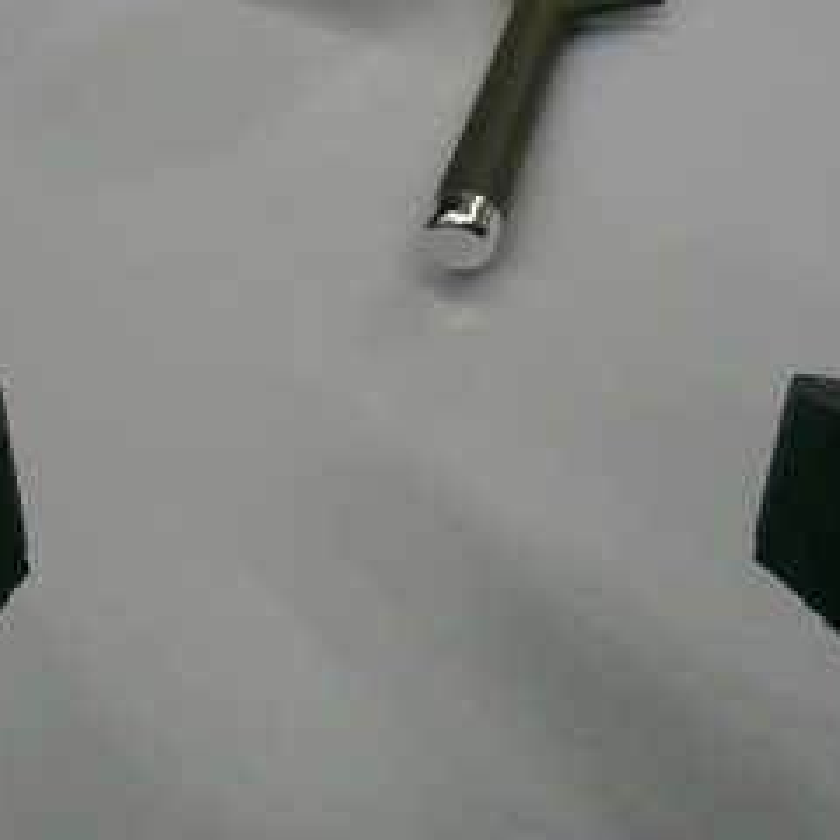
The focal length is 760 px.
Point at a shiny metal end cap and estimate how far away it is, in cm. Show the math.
Position in the image: (467, 218)
Opposite edges: (450, 269), (475, 196)
Size in pixels = √((475 − 450)² + (269 − 196)²) = 77 px
Actual size ≈ 1.8 cm
Depth = focal length × actual size ÷ size in pixels = 760 × 1.8 ÷ 77 = 17.8 cm
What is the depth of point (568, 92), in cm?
22.7
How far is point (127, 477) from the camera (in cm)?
18.7
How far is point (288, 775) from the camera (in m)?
0.14
